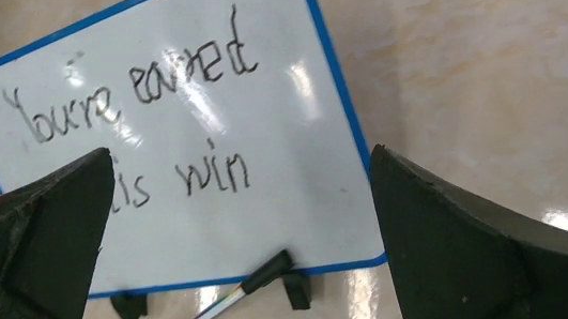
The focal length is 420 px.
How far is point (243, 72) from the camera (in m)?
0.251
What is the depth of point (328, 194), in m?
0.262
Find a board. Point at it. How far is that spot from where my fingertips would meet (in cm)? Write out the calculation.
Where the fingertips would meet: pixel (244, 157), depth: about 14.9 cm
Board: pixel (190, 236), depth: about 30.5 cm
Forward = object depth - fingertip depth = 30.5 - 14.9 = 15.6 cm
Right of the fingertips: about -4.3 cm
Down from the fingertips: about 7.9 cm
Straight-line distance = sqrt(forward^2 + right^2 + down^2) = sqrt(15.6^2 + (-4.3)^2 + 7.9^2) = 18.0 cm
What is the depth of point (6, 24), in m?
0.552
